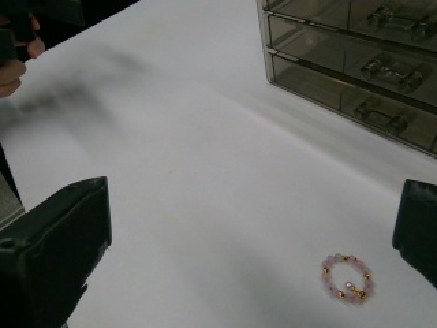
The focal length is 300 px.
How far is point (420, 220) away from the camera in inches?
3.09

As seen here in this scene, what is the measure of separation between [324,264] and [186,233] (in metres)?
0.094

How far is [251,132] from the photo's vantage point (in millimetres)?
258

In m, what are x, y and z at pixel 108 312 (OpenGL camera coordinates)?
(-0.071, -0.095, -0.190)

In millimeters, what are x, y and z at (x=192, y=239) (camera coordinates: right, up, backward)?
(-18, -53, -208)

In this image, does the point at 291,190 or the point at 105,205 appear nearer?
the point at 105,205

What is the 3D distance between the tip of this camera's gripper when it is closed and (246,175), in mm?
119

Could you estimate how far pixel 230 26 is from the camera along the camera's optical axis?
39.3 cm

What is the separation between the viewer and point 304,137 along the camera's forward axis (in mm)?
240

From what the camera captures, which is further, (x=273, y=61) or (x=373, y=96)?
(x=273, y=61)

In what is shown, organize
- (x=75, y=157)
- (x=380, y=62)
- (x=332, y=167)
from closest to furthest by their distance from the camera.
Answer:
(x=380, y=62), (x=332, y=167), (x=75, y=157)

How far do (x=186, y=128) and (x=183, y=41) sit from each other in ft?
0.568

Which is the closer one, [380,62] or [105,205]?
[105,205]

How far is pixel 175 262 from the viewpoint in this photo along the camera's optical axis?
20.0cm

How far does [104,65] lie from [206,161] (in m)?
0.259

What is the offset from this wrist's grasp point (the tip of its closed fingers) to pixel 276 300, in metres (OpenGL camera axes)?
(0.023, -0.071, -0.056)

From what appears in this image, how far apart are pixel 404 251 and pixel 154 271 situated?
6.20 inches

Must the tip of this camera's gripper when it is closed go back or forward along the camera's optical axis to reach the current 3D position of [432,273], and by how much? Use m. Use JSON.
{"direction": "back", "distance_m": 0.035}

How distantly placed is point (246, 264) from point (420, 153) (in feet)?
0.463

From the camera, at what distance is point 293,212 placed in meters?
0.201

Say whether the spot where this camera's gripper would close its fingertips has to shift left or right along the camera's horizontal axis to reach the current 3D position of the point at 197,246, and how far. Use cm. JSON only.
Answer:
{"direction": "left", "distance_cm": 2.4}

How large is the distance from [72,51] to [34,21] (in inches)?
6.65

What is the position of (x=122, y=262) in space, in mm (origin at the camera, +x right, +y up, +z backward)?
(-68, -69, -211)

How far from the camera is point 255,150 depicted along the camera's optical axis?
0.244m

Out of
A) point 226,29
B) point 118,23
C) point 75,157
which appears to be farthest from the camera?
point 118,23

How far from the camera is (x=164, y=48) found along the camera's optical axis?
40.1cm

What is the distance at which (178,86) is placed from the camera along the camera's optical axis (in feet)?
1.096
